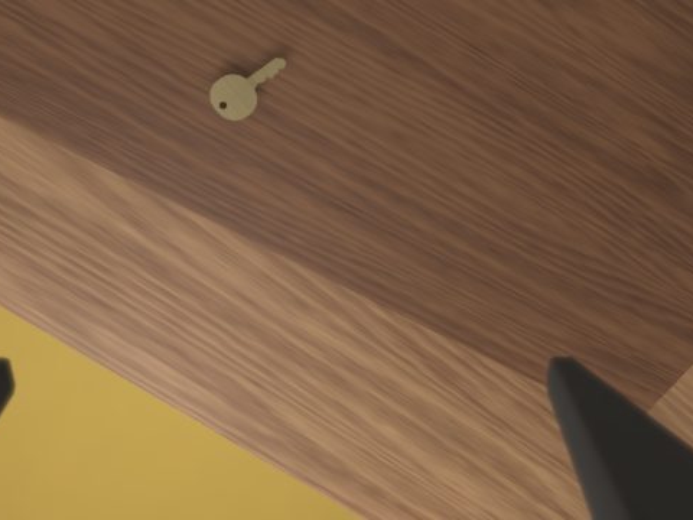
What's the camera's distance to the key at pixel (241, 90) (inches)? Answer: 14.9 in
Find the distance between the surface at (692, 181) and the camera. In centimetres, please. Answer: 40.4 cm
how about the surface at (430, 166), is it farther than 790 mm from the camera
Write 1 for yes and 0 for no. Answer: 0
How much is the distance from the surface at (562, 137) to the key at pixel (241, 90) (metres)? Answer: 0.167 m
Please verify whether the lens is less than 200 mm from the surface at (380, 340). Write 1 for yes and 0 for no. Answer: 0
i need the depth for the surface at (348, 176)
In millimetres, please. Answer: 404 mm
